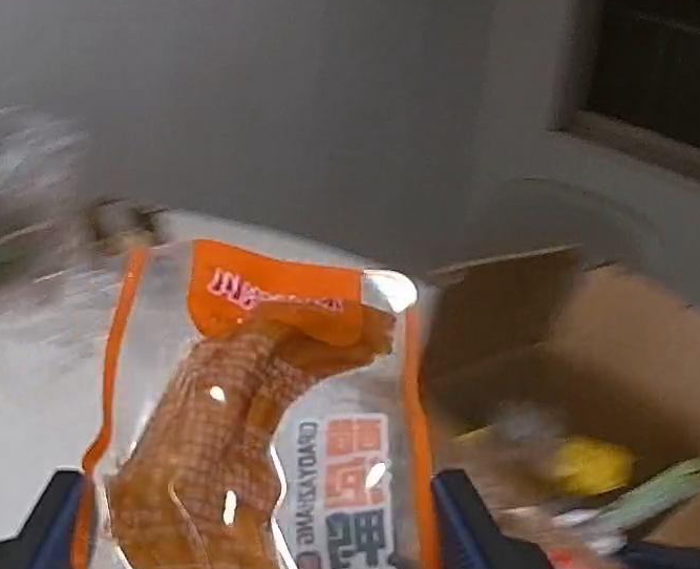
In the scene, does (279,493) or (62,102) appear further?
(62,102)

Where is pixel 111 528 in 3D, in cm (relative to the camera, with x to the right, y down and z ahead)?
(-4.2, 4.4, 10.6)

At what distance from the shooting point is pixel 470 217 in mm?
2176

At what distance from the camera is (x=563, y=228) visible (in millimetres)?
1160

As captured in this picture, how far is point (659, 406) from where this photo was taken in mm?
354

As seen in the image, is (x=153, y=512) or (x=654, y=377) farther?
(x=654, y=377)

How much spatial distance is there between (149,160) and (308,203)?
48.7 cm

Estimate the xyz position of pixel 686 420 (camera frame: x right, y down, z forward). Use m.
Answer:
(0.203, 0.077, 0.342)

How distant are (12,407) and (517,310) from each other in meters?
0.35

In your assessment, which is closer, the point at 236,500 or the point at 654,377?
the point at 236,500

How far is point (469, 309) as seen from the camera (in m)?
0.35

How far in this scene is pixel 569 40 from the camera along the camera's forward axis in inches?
70.73

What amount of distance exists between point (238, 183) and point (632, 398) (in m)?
1.21

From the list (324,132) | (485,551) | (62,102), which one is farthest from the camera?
(324,132)

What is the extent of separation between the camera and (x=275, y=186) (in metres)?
1.54

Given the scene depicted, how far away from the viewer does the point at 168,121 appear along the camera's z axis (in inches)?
49.88

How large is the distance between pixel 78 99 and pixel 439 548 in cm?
120.4

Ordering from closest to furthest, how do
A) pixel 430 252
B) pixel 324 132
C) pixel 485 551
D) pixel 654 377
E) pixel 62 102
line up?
pixel 485 551 → pixel 654 377 → pixel 62 102 → pixel 324 132 → pixel 430 252

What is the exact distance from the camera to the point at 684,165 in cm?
171.0

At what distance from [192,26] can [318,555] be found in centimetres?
129.2

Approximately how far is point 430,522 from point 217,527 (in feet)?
0.13

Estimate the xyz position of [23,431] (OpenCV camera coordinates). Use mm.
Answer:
(-223, 102, 396)

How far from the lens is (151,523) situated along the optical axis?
0.346 ft
